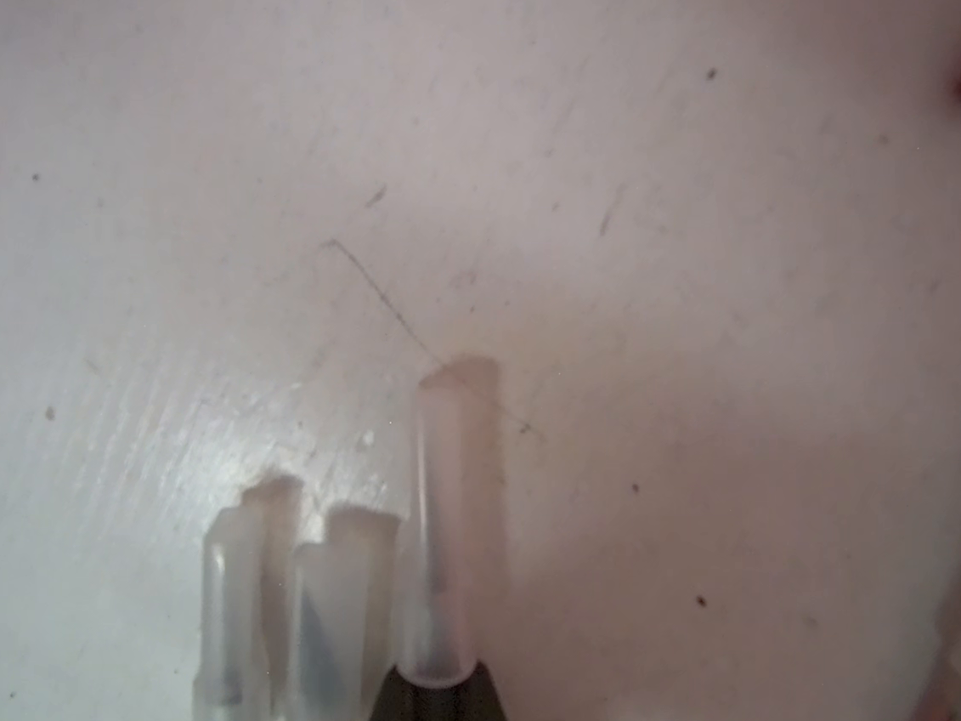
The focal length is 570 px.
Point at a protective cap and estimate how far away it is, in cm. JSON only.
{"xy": [228, 684], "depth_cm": 9.7}
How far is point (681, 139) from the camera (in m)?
0.079
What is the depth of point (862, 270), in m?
0.079
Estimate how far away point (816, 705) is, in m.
0.090
